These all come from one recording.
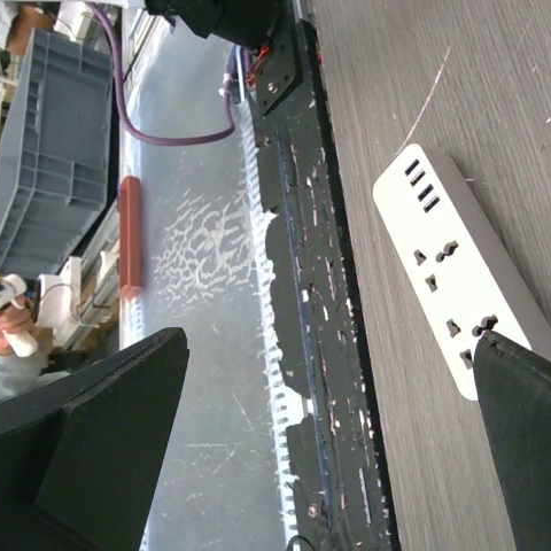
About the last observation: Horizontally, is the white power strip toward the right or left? right
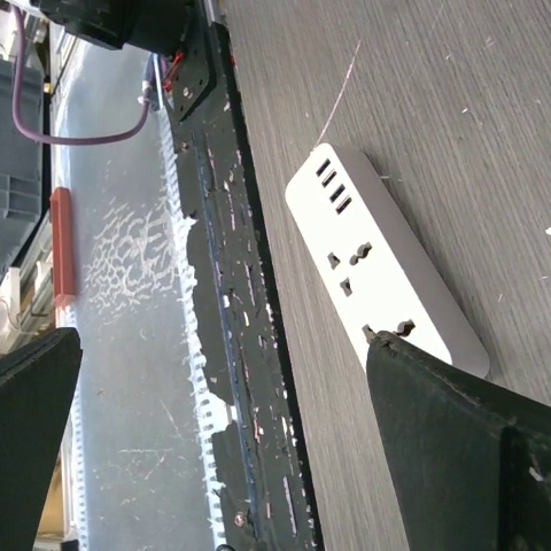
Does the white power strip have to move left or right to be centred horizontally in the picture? left
